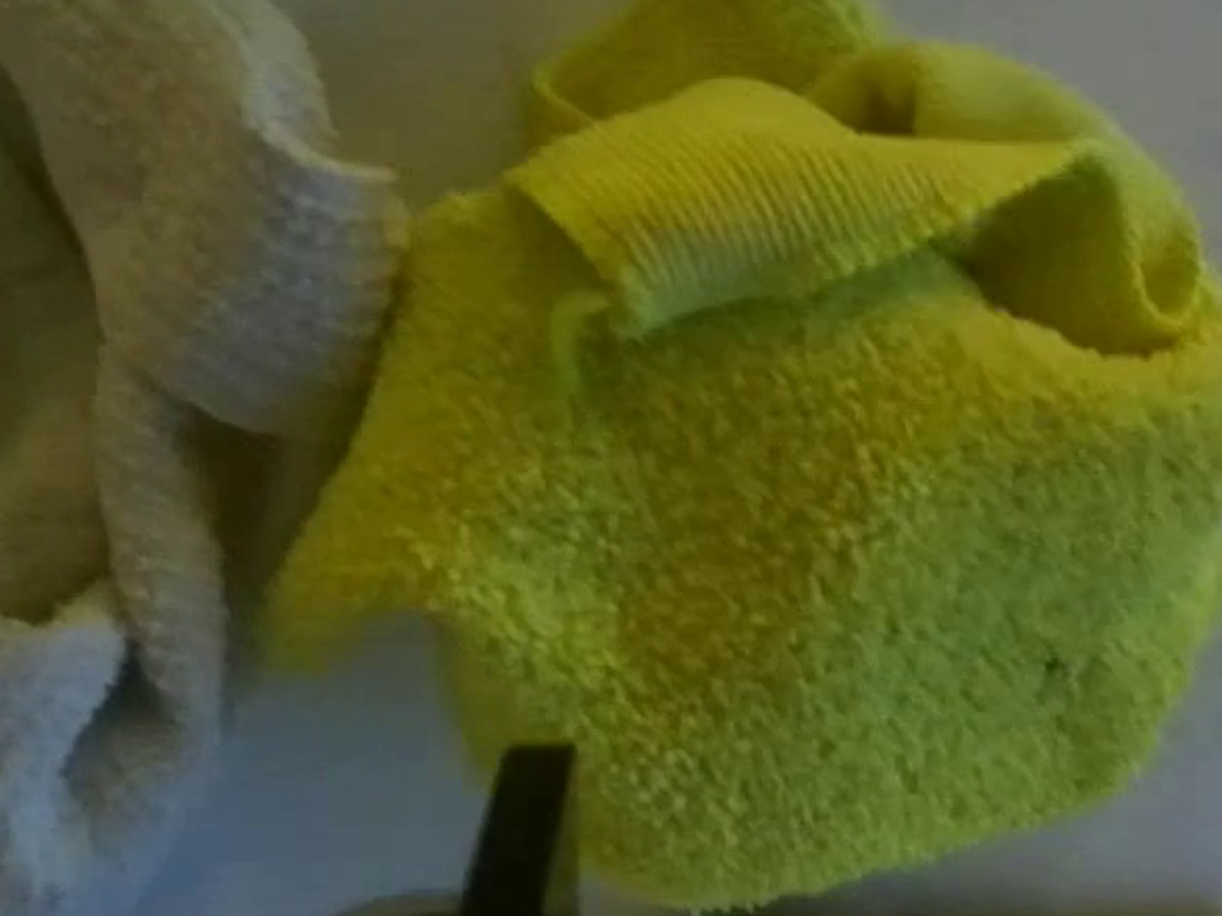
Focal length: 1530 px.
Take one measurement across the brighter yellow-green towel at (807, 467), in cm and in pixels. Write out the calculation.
Actual size ≈ 13.8 cm
Edges: (422, 222), (1179, 703)
Apparent size = √((1179 - 422)² + (703 - 222)²) = 897 px
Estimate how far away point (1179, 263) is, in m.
0.23
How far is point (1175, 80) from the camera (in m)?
0.27
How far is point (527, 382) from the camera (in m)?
0.21
